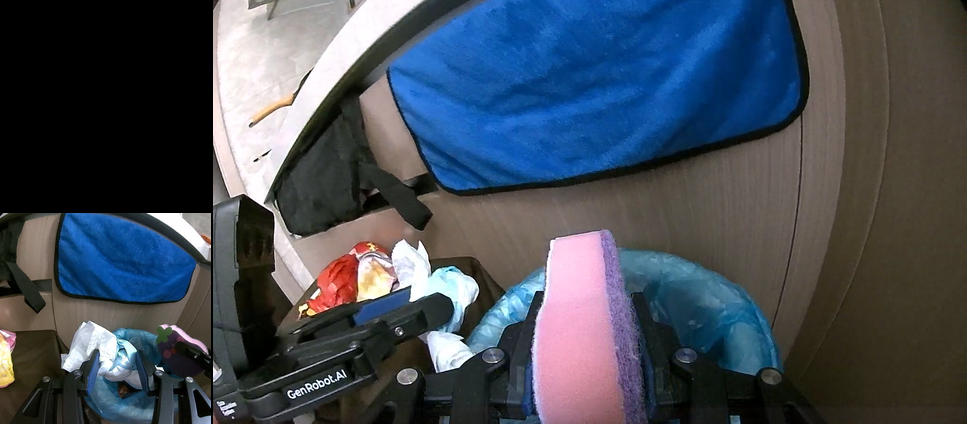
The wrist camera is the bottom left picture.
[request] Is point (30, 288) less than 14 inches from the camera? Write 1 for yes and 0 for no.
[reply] 1
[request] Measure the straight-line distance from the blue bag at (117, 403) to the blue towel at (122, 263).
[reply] About 9.2 inches apart.
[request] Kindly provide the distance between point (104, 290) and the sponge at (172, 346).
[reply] Looks like 6.0 inches.
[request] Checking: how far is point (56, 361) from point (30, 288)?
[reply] ~5.6 inches
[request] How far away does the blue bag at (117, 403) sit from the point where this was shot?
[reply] Depth: 4.8 inches.
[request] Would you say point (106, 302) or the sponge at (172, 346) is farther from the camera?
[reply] The farther one is point (106, 302).
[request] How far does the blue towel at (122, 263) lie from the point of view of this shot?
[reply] 6.8 inches.
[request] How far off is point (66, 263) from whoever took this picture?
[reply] Maybe 6.0 inches.
